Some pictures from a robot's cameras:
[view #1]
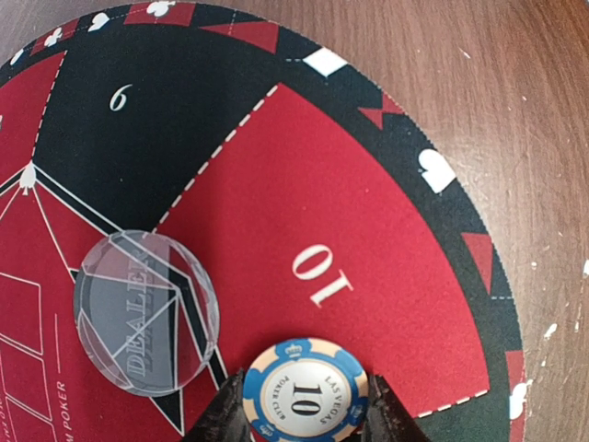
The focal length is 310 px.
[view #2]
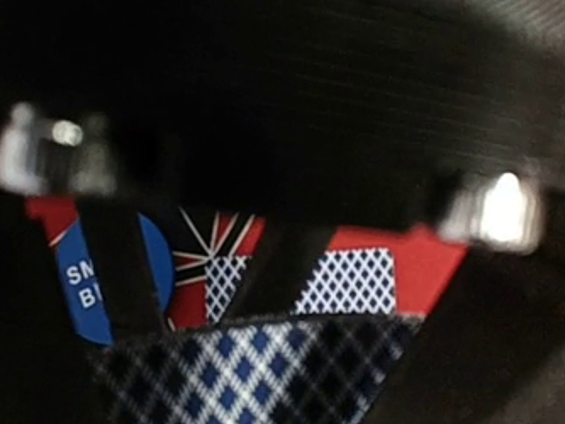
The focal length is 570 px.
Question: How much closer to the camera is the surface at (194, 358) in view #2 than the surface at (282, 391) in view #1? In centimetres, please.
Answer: 2.2 cm

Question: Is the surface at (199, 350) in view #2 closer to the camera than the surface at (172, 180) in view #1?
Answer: Yes

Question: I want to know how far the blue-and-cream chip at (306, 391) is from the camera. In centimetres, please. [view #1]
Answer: Approx. 8.5 cm

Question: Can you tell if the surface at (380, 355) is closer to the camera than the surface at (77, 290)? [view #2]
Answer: Yes

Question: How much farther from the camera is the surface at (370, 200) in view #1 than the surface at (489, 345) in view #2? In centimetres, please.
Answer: 6.0 cm

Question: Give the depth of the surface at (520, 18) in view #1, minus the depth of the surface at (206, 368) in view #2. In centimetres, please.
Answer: 4.3 cm

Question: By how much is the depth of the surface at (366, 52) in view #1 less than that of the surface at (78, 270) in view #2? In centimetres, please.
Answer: 8.8 cm

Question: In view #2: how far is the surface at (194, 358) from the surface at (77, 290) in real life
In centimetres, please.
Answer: Approx. 14.6 cm

